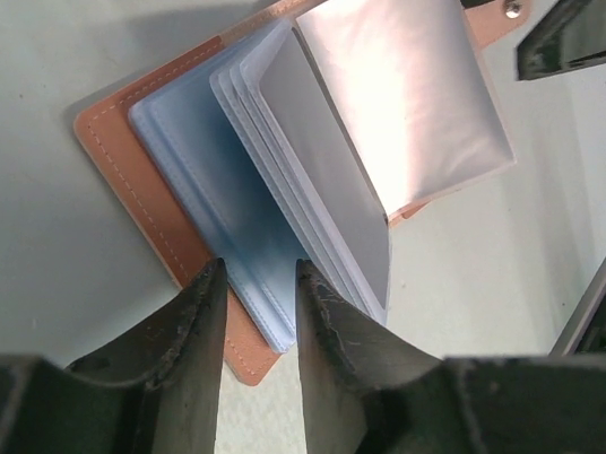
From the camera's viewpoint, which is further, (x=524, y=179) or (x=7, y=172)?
(x=524, y=179)

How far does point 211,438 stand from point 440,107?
0.142m

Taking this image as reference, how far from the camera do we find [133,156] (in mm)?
132

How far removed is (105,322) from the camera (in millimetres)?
132

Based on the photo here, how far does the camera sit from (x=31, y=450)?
32 mm

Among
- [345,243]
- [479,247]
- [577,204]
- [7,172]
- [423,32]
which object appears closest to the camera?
[7,172]

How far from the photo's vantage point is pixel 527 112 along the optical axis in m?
0.327

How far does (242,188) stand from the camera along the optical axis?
5.91 inches

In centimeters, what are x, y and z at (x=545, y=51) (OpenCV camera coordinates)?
(8.0, -5.8, 16.5)

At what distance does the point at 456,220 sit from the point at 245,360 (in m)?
0.150

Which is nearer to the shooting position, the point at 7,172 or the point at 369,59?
the point at 7,172

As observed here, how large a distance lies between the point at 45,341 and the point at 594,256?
1.391 feet

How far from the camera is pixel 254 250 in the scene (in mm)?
154

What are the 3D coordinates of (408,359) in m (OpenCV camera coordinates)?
(0.016, 0.020, 0.077)

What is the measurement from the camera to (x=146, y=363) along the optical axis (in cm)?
7.2

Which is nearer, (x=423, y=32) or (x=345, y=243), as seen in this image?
(x=345, y=243)

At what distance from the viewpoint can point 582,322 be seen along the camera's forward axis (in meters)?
0.393

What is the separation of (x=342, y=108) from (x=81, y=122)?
95 mm

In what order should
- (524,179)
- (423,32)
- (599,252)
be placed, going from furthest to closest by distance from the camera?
(599,252) → (524,179) → (423,32)

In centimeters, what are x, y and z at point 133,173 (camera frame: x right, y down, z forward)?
(-4.8, -1.5, 13.3)

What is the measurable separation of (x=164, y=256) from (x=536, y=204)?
0.914ft

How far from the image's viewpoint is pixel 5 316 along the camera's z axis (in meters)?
0.115

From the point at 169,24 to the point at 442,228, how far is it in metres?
0.169
